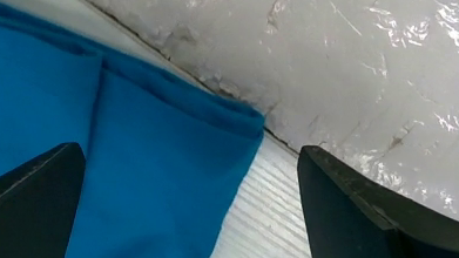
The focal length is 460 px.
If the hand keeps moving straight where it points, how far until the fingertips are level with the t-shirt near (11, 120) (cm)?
3.7
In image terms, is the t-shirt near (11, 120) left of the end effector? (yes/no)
Yes
